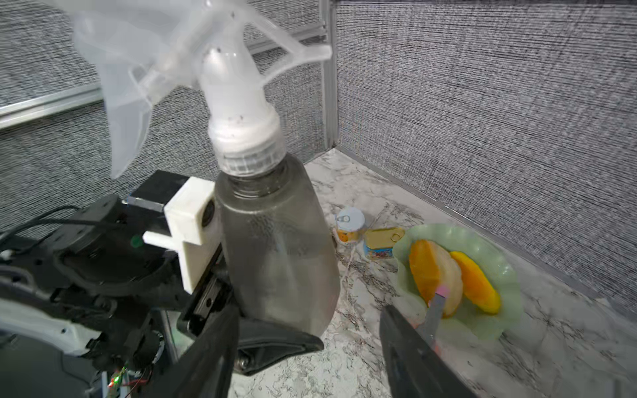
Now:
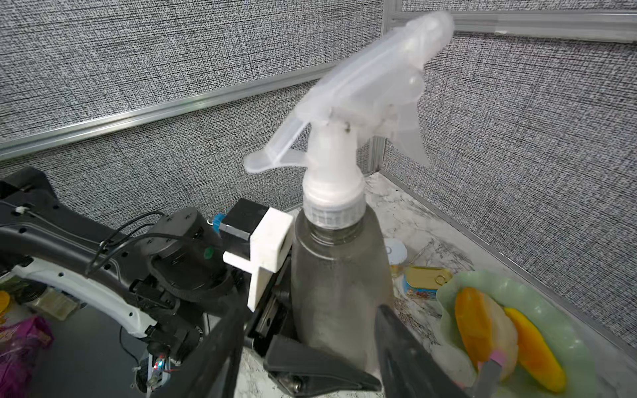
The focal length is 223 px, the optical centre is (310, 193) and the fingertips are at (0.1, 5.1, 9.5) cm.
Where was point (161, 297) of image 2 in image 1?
[94, 302]
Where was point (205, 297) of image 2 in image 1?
[139, 289]
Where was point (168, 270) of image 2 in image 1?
[88, 267]
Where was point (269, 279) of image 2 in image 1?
[210, 259]
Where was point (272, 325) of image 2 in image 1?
[214, 305]
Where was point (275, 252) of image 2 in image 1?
[195, 221]
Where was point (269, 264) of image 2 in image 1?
[192, 236]
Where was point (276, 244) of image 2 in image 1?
[196, 211]
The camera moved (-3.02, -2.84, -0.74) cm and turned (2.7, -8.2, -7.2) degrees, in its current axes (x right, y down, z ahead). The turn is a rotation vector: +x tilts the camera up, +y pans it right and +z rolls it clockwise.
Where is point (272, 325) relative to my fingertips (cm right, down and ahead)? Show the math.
In image 1: (214, 305)
Lens distortion: small
Corrected for the turn = (214, 305) rotated by (-2.7, 8.2, 7.2) degrees = (235, 301)
Disparity in x = 235 - 272 = -37 px
Pixels from centre = 235 - 310 = -75 px
Depth = (focal length * move right - pixels from centre * move ahead) / disparity = (223 * (-3.02) - (-75) * (-0.74)) / (-37) = (-673.46 - 55.5) / (-37) = -728.96 / (-37) = 19.7 cm
Right of the camera: about -3.3 cm
Down from the camera: about 10.9 cm
Offset = (right, down, depth) - fingertips = (-3.3, 10.9, 19.7) - (0.1, 5.1, 9.5) = (-3.4, 5.8, 10.2) cm
Would the fingertips close on that exact spot? no
